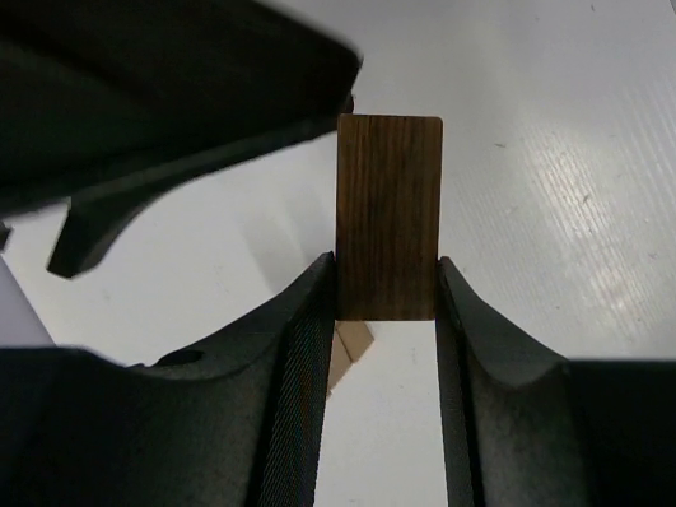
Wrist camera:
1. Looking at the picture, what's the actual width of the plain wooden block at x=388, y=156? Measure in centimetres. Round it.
3
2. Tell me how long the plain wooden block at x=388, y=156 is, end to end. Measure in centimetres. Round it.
6
